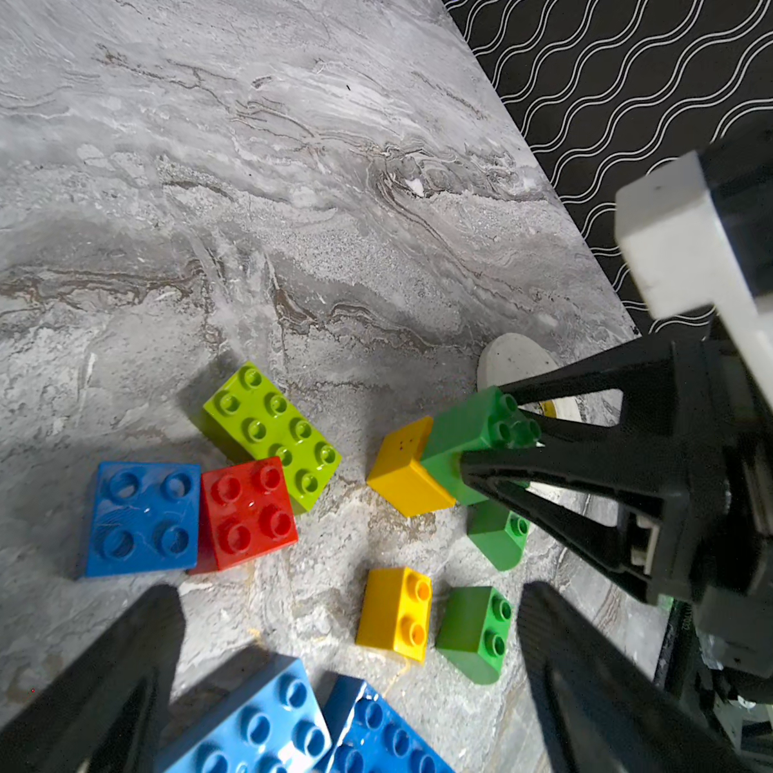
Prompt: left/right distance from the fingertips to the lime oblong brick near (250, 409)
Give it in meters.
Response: Left 0.047 m.

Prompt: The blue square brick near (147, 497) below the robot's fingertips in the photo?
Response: No.

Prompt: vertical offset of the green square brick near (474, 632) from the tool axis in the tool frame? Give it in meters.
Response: Down 0.116 m.

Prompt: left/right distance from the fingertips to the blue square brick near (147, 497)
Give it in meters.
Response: Left 0.067 m.

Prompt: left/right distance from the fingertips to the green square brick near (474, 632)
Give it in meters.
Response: Right 0.059 m.

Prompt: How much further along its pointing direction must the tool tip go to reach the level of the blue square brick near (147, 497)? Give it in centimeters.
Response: 4.4 cm.

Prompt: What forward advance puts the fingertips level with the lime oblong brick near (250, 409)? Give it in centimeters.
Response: 10.3 cm.

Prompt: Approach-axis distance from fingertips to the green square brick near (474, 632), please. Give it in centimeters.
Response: 7.2 cm.

